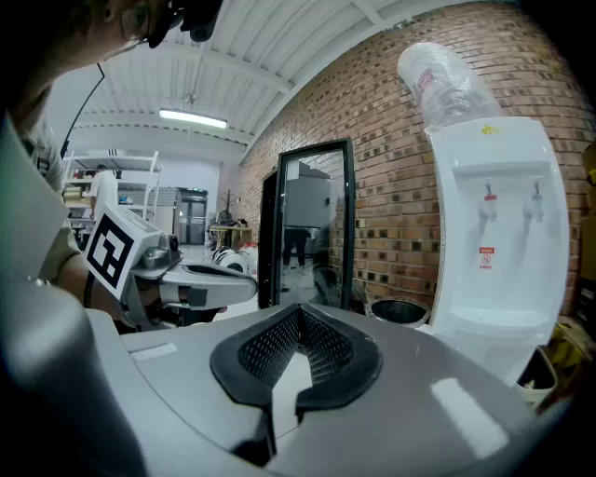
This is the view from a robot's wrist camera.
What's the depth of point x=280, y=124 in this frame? About 166.5cm.
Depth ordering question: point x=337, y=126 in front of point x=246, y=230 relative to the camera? yes
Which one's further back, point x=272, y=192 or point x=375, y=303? Point x=272, y=192 is further.
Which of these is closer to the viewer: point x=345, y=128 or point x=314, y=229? It looks like point x=314, y=229 is nearer.
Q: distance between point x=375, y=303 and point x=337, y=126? Estimated: 120.2cm.
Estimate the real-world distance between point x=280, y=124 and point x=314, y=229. Close to 187.4cm.
